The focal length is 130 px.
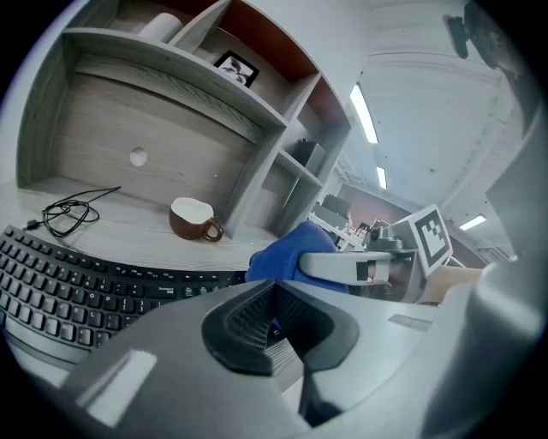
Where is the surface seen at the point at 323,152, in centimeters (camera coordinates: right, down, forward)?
(19.0, -25.3, 44.8)

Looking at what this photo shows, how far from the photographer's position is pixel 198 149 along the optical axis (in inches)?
12.27

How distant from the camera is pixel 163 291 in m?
0.113

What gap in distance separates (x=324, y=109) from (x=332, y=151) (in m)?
0.169

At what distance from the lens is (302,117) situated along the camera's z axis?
16.80 inches

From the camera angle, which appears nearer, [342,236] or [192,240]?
[192,240]

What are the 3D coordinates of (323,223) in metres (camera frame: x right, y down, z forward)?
(1.004, 0.112, 2.518)

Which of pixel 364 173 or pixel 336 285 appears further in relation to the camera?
pixel 364 173

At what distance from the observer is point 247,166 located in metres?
0.383

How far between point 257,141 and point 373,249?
415 mm

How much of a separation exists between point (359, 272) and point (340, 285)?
1.21 inches

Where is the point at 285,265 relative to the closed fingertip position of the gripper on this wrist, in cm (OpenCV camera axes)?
(0.6, 0.2, 3.4)

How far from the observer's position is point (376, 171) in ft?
9.846

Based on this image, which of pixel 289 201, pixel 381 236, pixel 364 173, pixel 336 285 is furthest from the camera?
pixel 364 173

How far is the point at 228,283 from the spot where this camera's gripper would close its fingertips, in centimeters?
11.5

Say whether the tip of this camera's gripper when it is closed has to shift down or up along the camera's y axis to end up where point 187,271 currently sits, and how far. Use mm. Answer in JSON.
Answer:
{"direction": "down", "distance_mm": 23}

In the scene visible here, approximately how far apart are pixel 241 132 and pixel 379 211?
196.29 inches

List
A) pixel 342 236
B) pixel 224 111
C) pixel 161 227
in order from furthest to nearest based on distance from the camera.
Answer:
1. pixel 342 236
2. pixel 224 111
3. pixel 161 227

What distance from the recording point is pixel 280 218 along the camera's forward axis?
597mm

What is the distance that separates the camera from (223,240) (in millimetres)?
330

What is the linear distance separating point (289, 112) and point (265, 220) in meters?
0.418

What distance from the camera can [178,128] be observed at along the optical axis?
0.254m

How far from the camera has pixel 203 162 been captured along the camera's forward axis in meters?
0.337

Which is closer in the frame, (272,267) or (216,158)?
(272,267)

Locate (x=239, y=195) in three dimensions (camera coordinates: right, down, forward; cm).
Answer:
(-10.3, -6.9, 37.7)

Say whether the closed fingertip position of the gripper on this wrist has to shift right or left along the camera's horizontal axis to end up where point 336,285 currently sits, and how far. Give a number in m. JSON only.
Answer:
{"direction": "right", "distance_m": 0.065}

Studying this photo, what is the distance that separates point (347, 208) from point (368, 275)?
259.0cm
